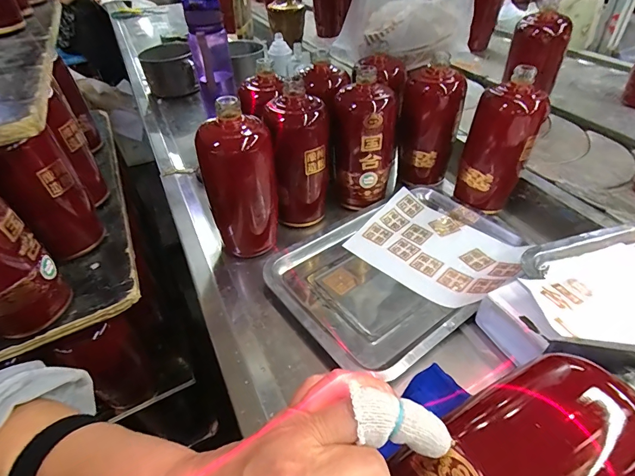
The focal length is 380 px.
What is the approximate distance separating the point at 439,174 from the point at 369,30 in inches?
9.39

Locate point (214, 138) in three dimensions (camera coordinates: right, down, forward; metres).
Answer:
(-0.109, -0.105, 0.397)

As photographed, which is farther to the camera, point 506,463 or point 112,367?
point 112,367

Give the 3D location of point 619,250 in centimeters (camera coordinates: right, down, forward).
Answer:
(32.4, 1.3, 40.4)

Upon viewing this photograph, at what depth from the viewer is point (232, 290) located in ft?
1.443

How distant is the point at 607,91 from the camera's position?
0.756 meters

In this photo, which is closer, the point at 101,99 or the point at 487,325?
the point at 487,325

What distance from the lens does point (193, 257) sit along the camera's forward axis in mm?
511

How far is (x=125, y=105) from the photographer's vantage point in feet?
5.082

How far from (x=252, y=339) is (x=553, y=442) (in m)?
0.269

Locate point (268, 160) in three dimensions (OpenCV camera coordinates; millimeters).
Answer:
(-56, -88, 425)

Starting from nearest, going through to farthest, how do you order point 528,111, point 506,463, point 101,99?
point 506,463 → point 528,111 → point 101,99

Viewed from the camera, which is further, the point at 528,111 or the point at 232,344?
the point at 528,111

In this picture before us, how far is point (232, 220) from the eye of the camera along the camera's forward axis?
480 millimetres

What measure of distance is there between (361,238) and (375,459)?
0.345 metres

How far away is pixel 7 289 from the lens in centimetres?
34.0

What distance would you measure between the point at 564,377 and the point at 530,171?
1.360 feet

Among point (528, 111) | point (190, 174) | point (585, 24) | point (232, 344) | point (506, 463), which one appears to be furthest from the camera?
point (585, 24)

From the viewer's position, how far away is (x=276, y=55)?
0.849 metres

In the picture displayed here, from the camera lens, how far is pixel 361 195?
1.738 feet

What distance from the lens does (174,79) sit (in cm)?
84.0

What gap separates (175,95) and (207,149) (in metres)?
0.560

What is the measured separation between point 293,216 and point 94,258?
0.255 metres
